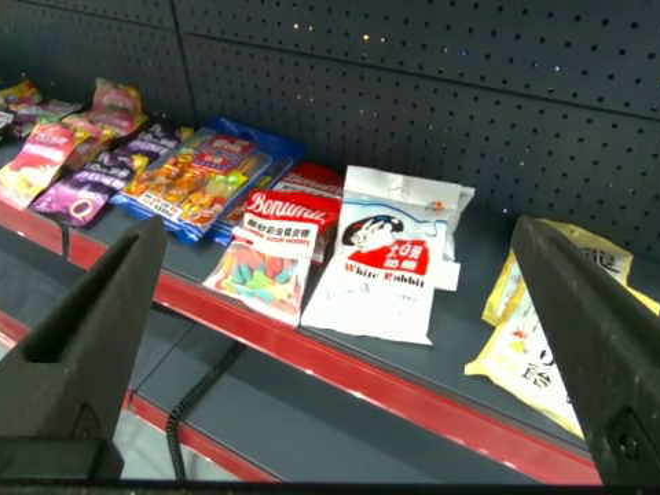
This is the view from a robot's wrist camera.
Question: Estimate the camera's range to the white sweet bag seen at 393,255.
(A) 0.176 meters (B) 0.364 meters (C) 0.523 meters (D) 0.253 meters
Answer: C

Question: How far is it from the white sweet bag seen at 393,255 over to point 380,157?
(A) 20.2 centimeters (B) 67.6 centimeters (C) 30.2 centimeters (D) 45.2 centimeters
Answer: A

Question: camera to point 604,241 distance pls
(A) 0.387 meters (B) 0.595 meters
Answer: B

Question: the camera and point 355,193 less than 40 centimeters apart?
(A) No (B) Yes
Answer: A

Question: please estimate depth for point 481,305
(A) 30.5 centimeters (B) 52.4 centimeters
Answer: B

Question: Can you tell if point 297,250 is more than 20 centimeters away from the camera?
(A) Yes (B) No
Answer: A

